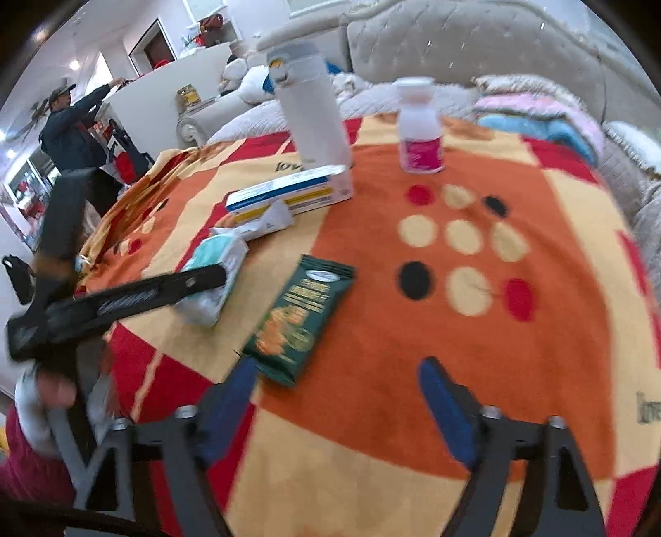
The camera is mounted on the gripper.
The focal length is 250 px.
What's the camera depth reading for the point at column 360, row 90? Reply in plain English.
The image puts the point at column 360, row 90 at a depth of 92 cm.
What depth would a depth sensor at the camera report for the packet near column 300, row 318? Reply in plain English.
The depth of the packet near column 300, row 318 is 17 cm.
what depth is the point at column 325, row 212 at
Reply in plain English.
As far as I can tell, the point at column 325, row 212 is 25 cm from the camera.
